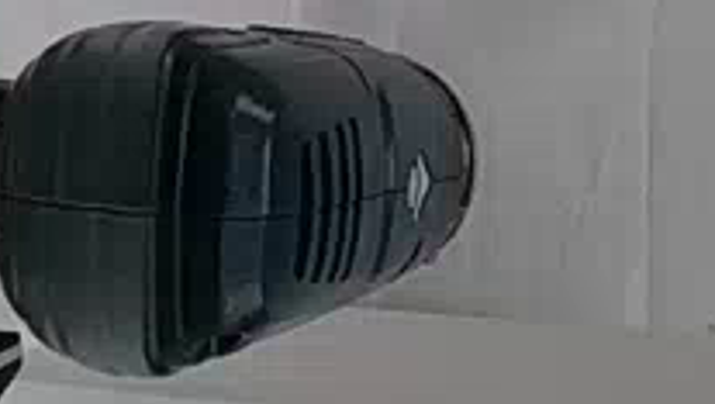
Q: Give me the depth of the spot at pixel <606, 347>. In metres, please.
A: 0.431 m
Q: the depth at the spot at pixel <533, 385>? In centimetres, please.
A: 32.1 cm
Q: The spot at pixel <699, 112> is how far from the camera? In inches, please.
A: 32.4 in
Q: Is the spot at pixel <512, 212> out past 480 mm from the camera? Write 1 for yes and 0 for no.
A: 1
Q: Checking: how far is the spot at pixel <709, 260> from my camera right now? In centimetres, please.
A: 81.5 cm
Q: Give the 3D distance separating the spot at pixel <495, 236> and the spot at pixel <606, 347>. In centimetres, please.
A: 40.9 cm
